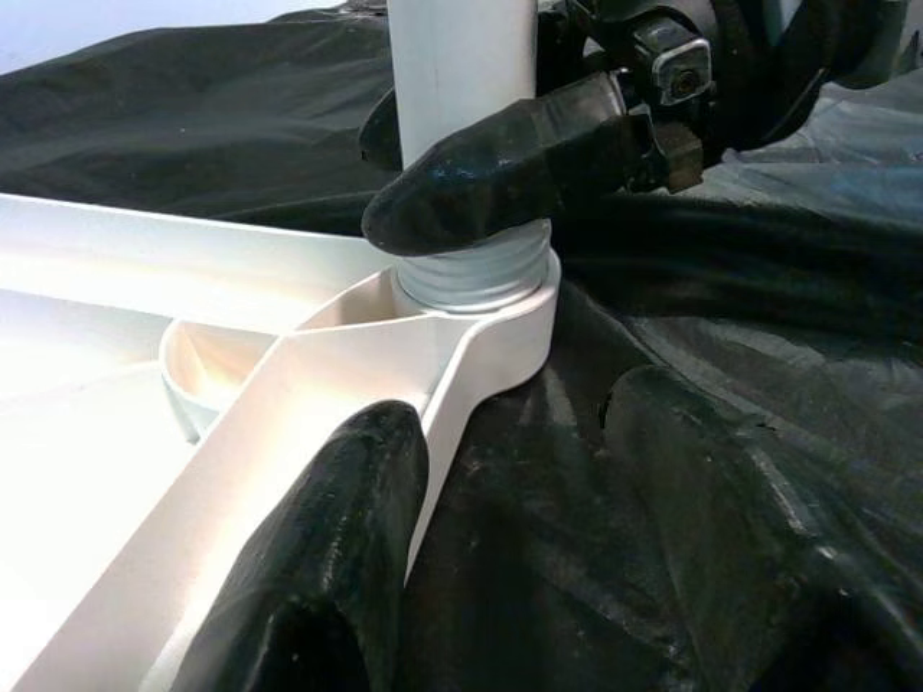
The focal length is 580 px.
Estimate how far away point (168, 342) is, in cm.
16.7
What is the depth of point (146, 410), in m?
0.17
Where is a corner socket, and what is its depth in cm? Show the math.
Pixel: (476, 309)
Edges: (397, 297), (548, 256)
Span in the image = √((548 - 397)² + (297 - 256)²) = 156 px
Real span ≈ 4.7 cm
Depth = focal length × real span / span in the image = 580 × 4.7 / 156 = 17.5 cm
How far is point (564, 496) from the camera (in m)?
0.15
